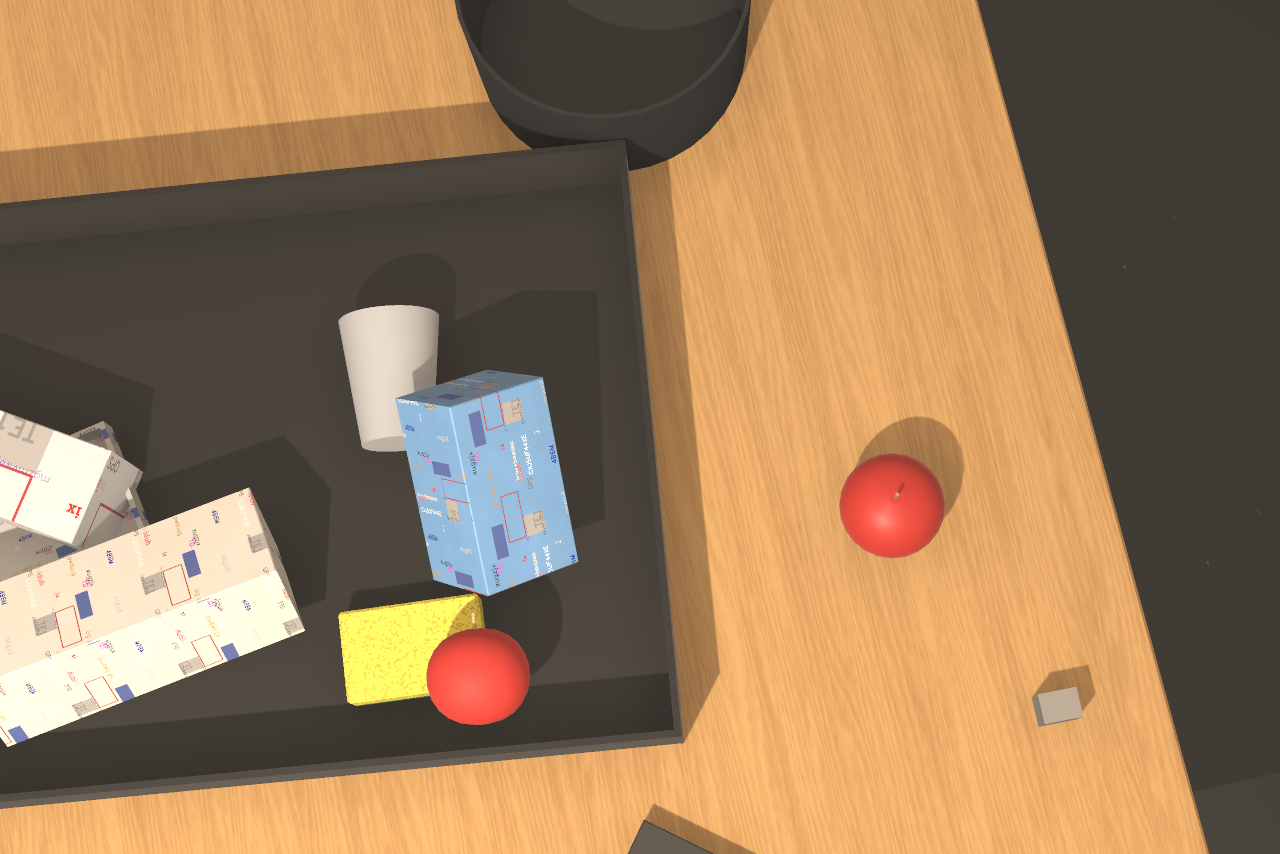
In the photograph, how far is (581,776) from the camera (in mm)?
1359

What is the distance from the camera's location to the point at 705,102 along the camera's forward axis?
1383 mm

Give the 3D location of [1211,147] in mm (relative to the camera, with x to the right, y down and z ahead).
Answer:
(678, -332, 2417)

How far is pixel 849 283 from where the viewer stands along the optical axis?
4.669 ft

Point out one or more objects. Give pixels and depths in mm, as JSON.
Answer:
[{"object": "box", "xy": [487, 480], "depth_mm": 1287}, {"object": "block", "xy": [1057, 706], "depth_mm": 1330}]

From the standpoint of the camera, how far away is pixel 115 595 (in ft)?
4.255

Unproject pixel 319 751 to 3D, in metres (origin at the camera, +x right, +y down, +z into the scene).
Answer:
(-0.215, 0.218, 1.367)

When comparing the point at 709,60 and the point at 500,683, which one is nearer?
the point at 500,683

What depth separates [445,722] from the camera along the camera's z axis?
136.8 cm

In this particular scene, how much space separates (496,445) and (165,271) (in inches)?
12.35

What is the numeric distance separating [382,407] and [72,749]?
0.314 metres

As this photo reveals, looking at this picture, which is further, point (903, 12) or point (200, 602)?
point (903, 12)

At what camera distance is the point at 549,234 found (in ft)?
4.712

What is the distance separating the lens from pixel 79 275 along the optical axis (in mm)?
1444

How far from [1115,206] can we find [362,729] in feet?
4.465

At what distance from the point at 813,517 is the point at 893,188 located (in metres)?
0.242

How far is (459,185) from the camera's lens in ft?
4.651

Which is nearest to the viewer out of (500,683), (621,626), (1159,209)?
(500,683)
